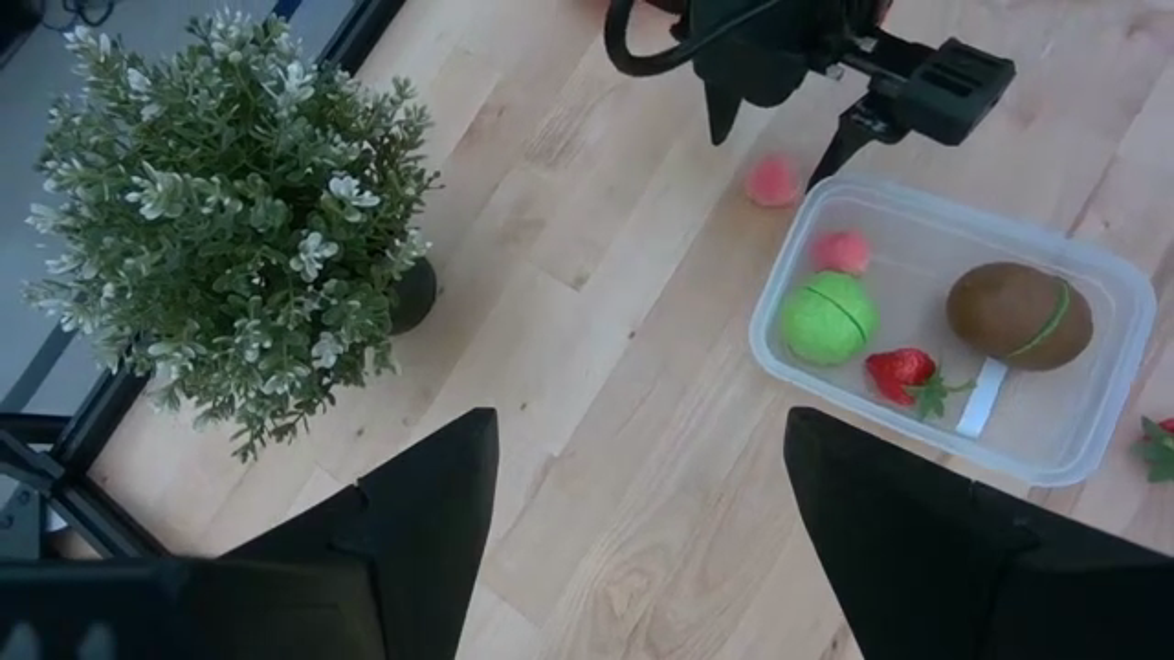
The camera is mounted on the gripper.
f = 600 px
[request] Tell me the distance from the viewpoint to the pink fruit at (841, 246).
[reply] It's 0.34 metres away.
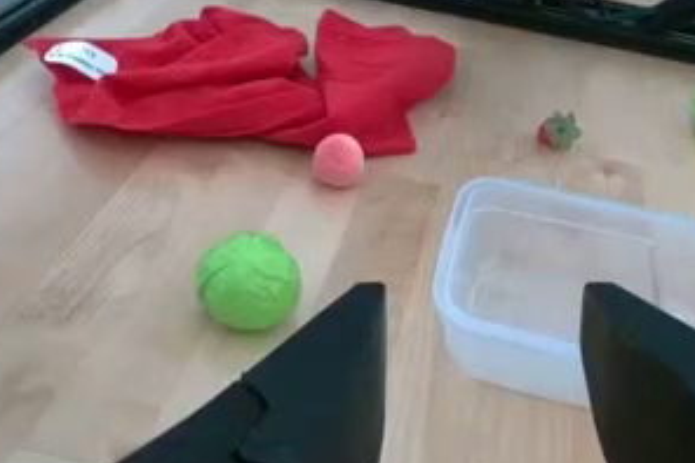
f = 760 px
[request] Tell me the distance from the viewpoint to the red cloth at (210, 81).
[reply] It's 0.53 metres away.
